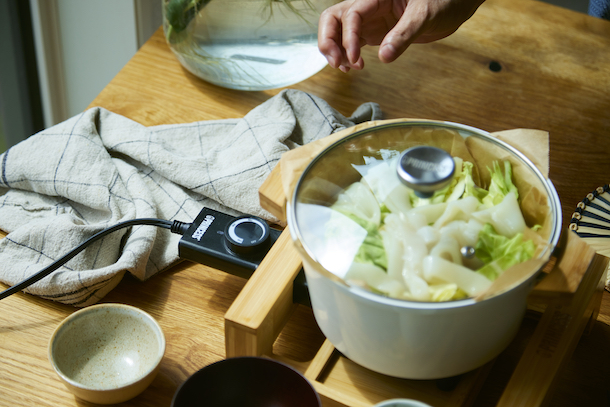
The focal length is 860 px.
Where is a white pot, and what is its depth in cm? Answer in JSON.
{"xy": [413, 320], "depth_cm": 65.2}
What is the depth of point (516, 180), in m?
0.729
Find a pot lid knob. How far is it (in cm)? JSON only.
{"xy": [425, 169], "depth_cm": 65.0}
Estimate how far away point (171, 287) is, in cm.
91.3
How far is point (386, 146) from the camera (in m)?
0.761
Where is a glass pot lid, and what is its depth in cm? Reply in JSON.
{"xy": [428, 217], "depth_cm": 69.8}
